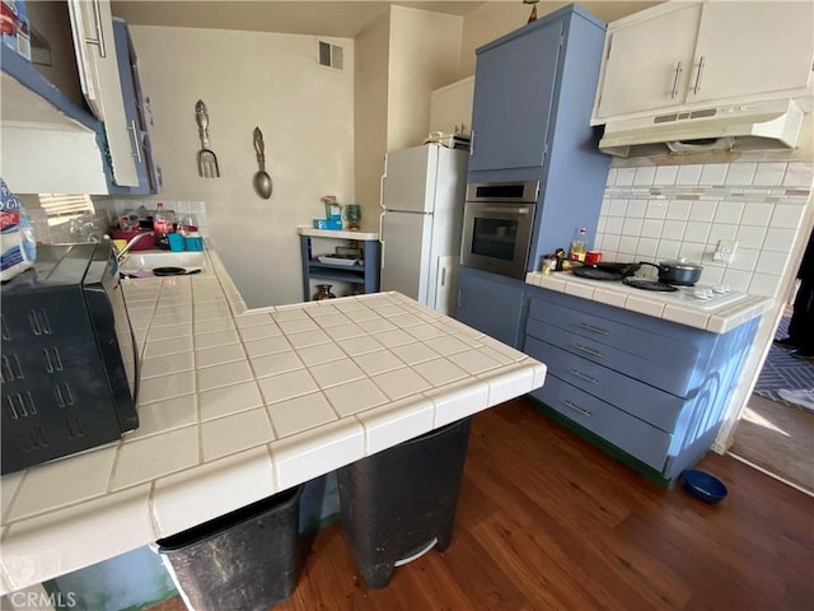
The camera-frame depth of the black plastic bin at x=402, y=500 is 1.30 m.
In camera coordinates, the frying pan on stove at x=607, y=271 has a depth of 2.07 m.
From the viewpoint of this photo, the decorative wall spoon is 3.16 m away.
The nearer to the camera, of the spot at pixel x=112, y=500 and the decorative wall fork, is the spot at pixel x=112, y=500.
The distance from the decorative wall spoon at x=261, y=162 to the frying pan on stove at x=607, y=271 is 2.59 m.
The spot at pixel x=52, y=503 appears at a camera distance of 0.78 m.
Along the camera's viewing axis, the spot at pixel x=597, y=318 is 1.92 m out.
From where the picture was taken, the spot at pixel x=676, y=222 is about 2.02 m away.
